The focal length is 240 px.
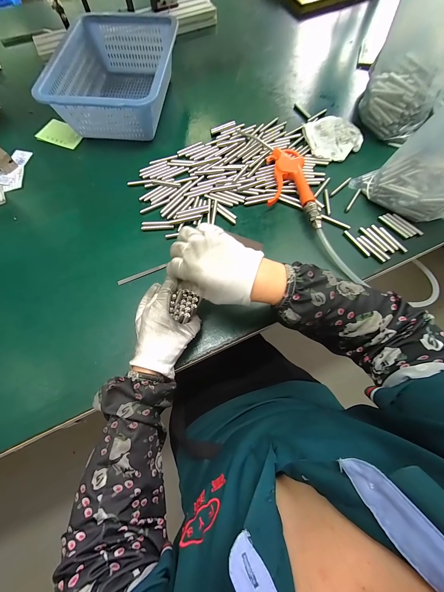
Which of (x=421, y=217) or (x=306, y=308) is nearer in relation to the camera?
(x=306, y=308)

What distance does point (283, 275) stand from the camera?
0.261 metres

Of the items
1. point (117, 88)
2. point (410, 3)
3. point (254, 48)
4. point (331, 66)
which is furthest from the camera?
point (331, 66)

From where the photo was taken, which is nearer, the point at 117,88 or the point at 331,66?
the point at 117,88

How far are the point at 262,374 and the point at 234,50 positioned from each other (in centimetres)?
87.3

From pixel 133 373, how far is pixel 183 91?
657 mm

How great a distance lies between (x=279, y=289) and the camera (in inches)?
10.06

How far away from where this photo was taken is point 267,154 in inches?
18.66

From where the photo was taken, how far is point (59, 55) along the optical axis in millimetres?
470

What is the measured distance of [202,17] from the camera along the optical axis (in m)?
0.661

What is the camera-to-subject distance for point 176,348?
0.300 m

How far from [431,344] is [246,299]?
0.185 metres

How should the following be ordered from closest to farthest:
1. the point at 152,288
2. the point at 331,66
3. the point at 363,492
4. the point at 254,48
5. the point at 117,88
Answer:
the point at 363,492 → the point at 152,288 → the point at 117,88 → the point at 254,48 → the point at 331,66

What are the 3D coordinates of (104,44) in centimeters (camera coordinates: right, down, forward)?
(-28.0, -60.0, 56.3)

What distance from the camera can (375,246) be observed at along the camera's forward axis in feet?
1.305

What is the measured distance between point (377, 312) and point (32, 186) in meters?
0.641

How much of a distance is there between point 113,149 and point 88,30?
303mm

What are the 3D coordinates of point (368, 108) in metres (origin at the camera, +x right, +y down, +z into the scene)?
(0.292, -0.376, 0.471)

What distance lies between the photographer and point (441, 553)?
126mm

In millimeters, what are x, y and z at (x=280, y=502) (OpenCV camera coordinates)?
(51, 182, 208)

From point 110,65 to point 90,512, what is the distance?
879 millimetres

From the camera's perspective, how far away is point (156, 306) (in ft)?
1.012
